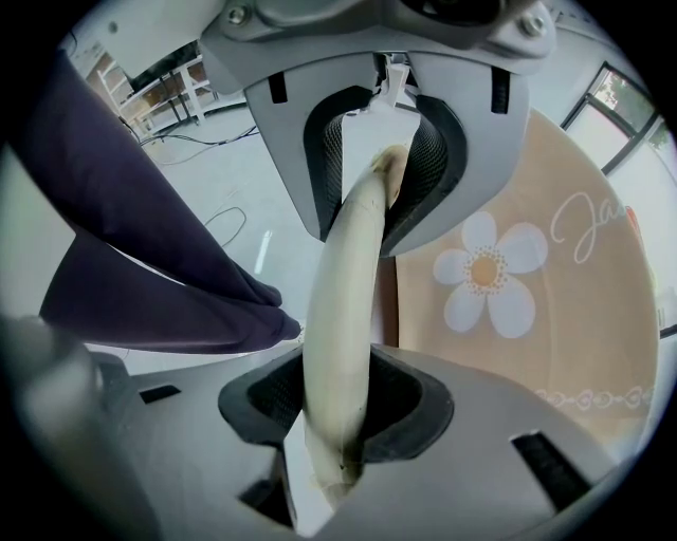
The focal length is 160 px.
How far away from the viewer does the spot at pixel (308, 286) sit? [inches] Around 29.6 inches
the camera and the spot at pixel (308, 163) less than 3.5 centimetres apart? No
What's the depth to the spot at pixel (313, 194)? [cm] Around 8.0 centimetres
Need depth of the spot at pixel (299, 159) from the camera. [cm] Around 6.3 centimetres
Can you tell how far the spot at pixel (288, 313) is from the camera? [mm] Around 716 millimetres
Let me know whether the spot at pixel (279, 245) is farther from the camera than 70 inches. No
